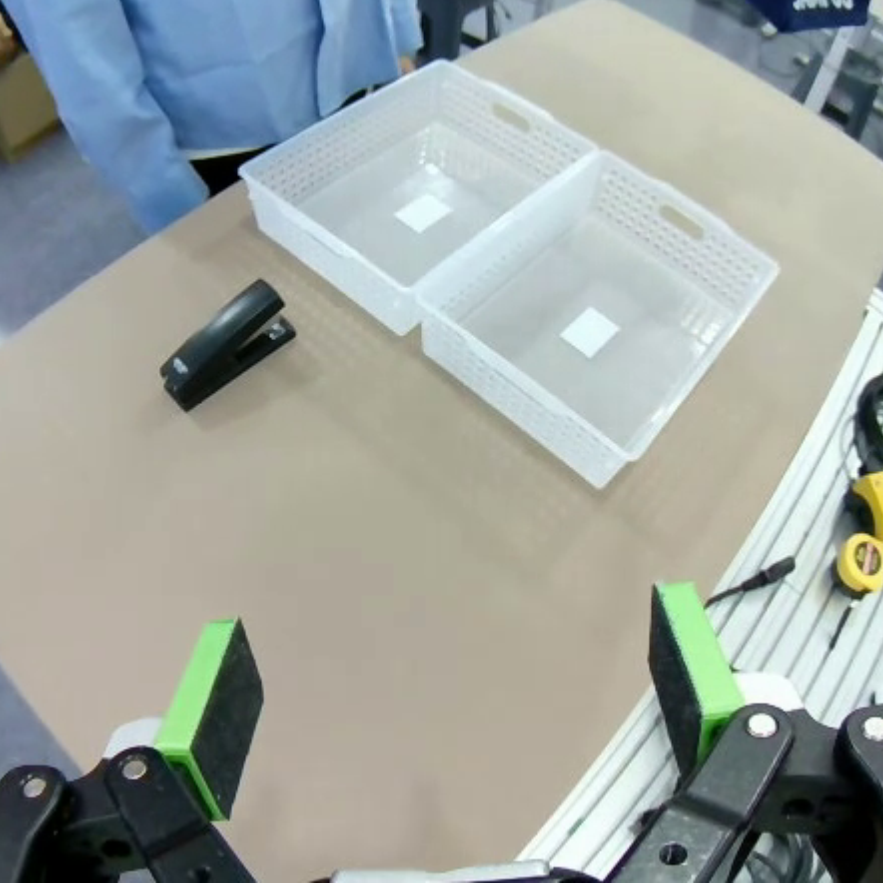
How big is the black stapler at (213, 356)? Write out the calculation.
Real size ≈ 11.7 cm
Edge pixels: (168, 392), (283, 302)
Size in the image = √((283 - 168)² + (392 - 302)²) = 146 px
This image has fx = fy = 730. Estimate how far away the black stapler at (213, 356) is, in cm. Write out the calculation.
Depth = focal length · real size / size in the image = 730 · 11.7 / 146 = 58.5 cm
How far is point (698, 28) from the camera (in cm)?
283.6
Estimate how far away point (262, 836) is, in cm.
41.6
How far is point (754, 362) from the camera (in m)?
0.645
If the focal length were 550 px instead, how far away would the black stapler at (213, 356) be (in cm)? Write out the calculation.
Depth = focal length · real size / size in the image = 550 · 11.7 / 146 = 44.1 cm
